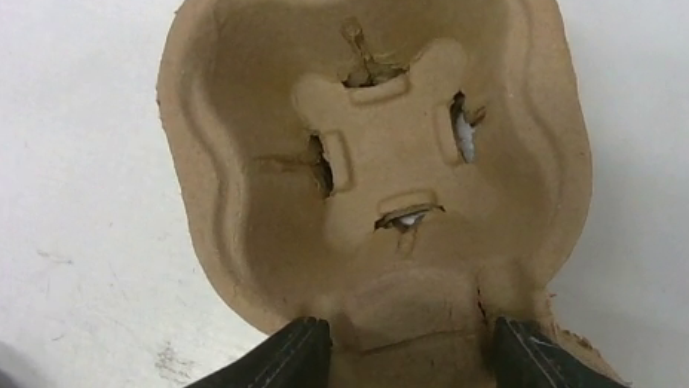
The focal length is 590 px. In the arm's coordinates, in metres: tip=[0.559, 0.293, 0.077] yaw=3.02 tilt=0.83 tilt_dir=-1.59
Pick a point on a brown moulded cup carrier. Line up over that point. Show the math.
Brown moulded cup carrier: at (374, 121)
Where the gripper would land: (401, 308)
Error right in the image ≈ -0.010 m
Error up in the image ≈ 0.050 m
Image right, in the arm's axes = (cos(yaw), sin(yaw)) = (cos(3.02), sin(3.02)) = (-0.993, 0.121)
Image up, in the arm's axes = (-sin(yaw), cos(yaw)) = (-0.121, -0.993)
Move = error right · image right + error up · image up = -0.010 · (-0.993, 0.121) + 0.050 · (-0.121, -0.993) = (0.004, -0.051) m
New position = tip + move = (0.559, 0.293) + (0.004, -0.051) = (0.563, 0.242) m
Distance to move = √(0.004² + (-0.051)²) = 0.051 m
Lined up already (within 0.02 m)? 0.051 ≥ 0.02, so no
